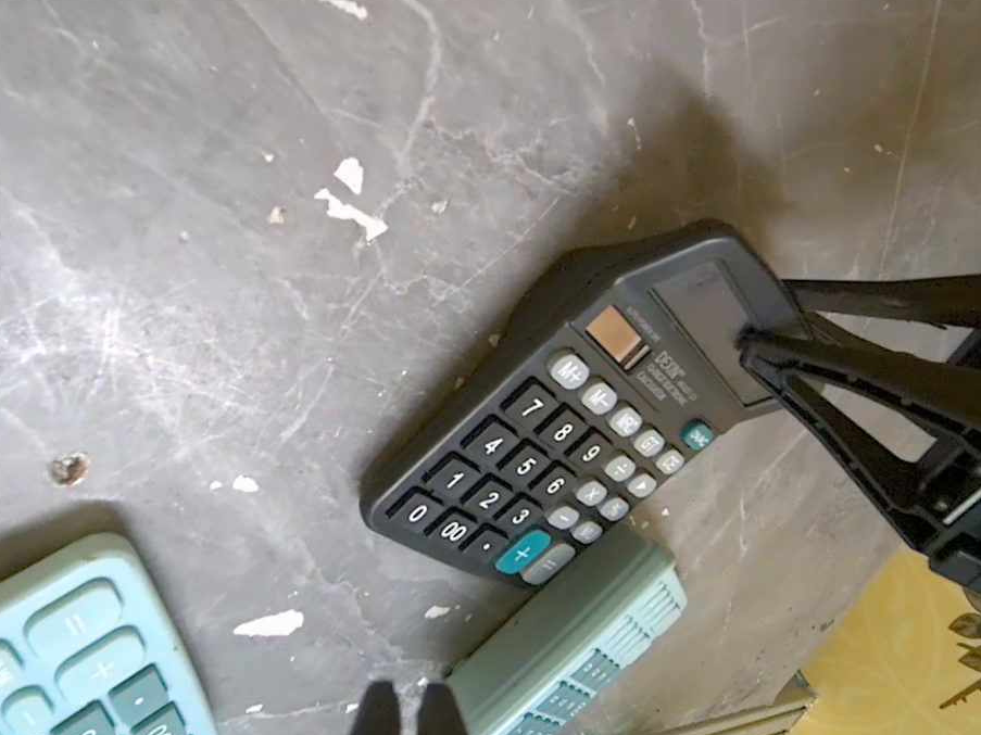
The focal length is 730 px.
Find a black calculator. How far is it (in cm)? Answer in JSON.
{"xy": [613, 382], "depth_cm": 24.3}
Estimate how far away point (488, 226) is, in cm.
21.8
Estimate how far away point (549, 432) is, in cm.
24.8
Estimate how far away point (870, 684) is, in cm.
65.0
